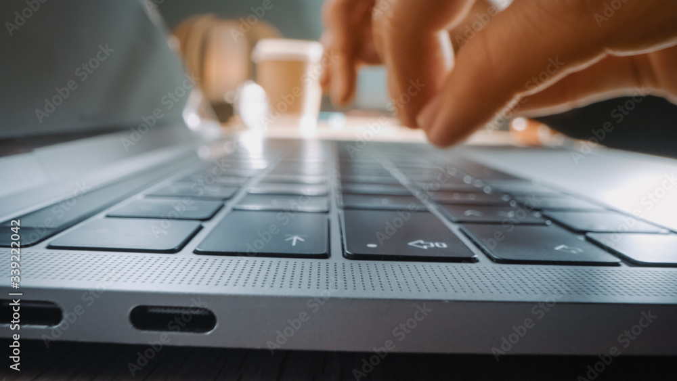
Query: Depth reading at the port opening at pixel (172, 319), in meters? A rough figure will do. Use a full sentence.
Result: The depth at the port opening at pixel (172, 319) is 0.05m.
Query: Distance between the port opening at pixel (172, 319) and the spot at pixel (15, 119) please
Measure in meters. A rough figure will do. Use a full sentence.
Result: The actual distance between the port opening at pixel (172, 319) and the spot at pixel (15, 119) is close to 0.05m.
Query: Would you say the black key cap at pixel (537, 245) sits under 0.08m away from the camera?
Result: yes
Query: camera to the spot at pixel (617, 19) distance pls
Measure in meters. A rough figure will do. Use a full sentence.
Result: The image puts the spot at pixel (617, 19) at a depth of 0.05m.
Query: Give the depth of the spot at pixel (15, 119) relative to the camera. Measure in meters. A rough figure will do. Use a full sentence.
Result: Measured from the camera, the spot at pixel (15, 119) is 0.07m away.
